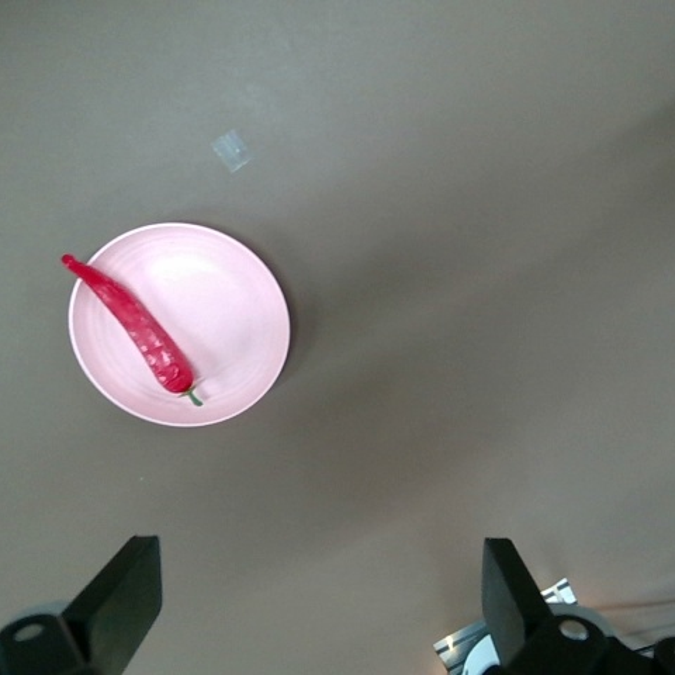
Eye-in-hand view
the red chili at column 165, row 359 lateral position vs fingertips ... Left: 171 mm.
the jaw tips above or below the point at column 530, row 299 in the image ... Below.
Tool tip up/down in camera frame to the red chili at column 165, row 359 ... Up.
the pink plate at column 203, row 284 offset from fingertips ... Left: 137 mm, then up: 87 mm, then forward: 356 mm.
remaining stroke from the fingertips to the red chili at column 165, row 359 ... 346 mm.
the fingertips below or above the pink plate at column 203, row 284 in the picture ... Below.
